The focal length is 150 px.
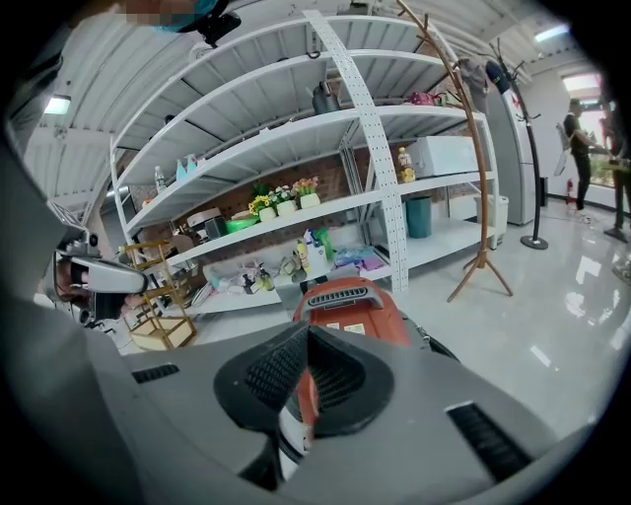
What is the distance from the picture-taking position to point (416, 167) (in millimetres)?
828

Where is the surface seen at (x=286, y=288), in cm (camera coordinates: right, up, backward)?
(-8.5, -11.5, -48.8)

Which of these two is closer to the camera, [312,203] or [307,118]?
[307,118]

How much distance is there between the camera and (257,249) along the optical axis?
1.486 metres

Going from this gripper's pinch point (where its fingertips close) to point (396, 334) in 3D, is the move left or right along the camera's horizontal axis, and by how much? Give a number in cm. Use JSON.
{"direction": "right", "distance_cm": 13.7}

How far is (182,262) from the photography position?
1541mm

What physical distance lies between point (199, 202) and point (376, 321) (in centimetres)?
174.0

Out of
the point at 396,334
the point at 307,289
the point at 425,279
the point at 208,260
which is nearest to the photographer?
the point at 396,334

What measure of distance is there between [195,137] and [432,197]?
2.199m

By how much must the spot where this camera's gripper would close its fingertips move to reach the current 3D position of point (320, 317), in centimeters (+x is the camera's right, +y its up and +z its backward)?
(2.4, -6.7, -16.6)

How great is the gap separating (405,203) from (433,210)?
2.120ft

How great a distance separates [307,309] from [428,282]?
951 mm

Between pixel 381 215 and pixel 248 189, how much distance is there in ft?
3.884

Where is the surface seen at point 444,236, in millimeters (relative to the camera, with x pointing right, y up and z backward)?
(1004, 136, -918)

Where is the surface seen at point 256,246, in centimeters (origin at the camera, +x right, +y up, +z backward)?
(-56.4, 8.2, -147.8)

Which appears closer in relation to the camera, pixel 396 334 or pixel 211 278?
pixel 396 334

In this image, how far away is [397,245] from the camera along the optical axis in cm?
75.6

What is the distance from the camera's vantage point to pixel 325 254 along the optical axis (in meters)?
1.077

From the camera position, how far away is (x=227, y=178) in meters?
1.019

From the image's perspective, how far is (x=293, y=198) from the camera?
41.48 inches

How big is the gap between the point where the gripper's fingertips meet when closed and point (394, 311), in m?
0.220

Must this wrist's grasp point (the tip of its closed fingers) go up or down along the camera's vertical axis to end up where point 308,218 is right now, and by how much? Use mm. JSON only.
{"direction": "up", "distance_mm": 229}

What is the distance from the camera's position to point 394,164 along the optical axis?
1169 millimetres

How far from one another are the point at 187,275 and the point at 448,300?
1.959m

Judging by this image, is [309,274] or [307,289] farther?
[309,274]

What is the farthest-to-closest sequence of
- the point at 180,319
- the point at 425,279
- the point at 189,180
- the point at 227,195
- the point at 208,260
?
1. the point at 208,260
2. the point at 227,195
3. the point at 180,319
4. the point at 425,279
5. the point at 189,180

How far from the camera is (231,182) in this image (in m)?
1.130
